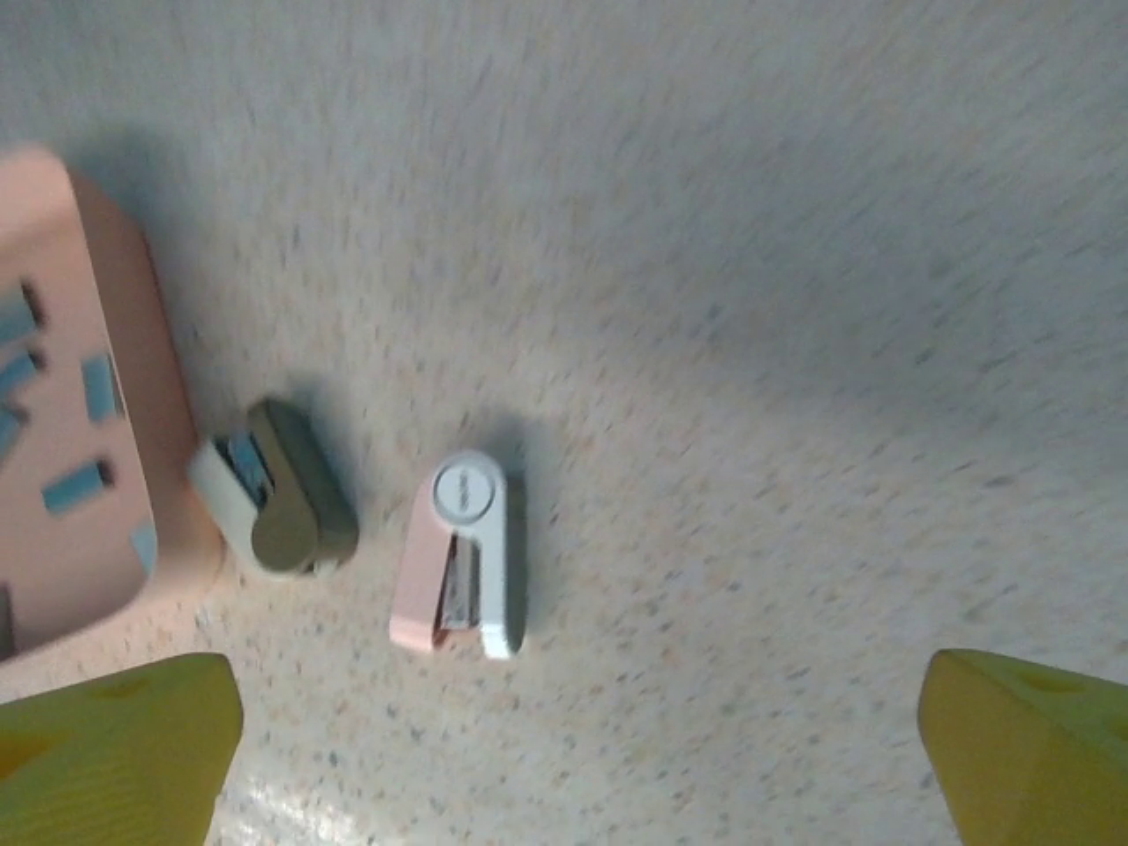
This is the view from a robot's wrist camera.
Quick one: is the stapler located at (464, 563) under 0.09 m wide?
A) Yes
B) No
A) Yes
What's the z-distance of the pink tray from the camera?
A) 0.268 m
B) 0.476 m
A) 0.268 m
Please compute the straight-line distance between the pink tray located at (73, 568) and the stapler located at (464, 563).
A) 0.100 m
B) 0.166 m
B) 0.166 m
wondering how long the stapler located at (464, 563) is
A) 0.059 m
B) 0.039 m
A) 0.059 m
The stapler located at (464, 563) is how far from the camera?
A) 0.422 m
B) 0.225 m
B) 0.225 m
